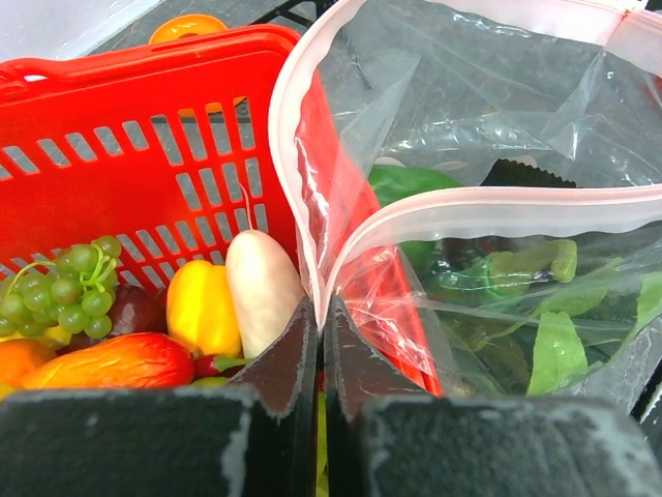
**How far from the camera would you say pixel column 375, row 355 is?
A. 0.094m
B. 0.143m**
A

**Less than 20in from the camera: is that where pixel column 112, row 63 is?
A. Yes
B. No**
A

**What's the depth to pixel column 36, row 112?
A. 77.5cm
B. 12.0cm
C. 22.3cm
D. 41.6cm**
C

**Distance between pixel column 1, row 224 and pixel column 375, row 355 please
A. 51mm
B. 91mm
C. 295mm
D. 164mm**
C

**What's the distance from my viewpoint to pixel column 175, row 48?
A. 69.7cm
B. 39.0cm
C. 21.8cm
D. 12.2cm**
C

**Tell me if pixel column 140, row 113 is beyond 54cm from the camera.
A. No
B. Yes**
A

